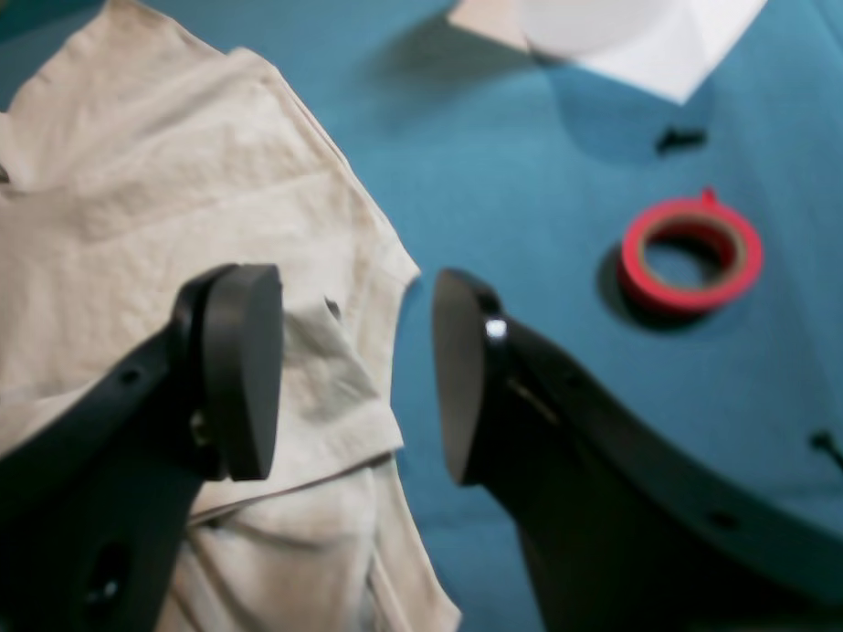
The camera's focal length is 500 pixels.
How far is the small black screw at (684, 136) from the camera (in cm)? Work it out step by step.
True span ≈ 2.2 cm
Endpoints: (657, 143), (705, 131)
Span in the image = √((705 - 657)² + (143 - 131)²) = 49 px
Depth = focal length · true span / span in the image = 500 · 2.2 / 49 = 22.4 cm
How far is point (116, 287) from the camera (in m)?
0.285
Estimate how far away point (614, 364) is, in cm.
21.2
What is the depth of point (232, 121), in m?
0.304
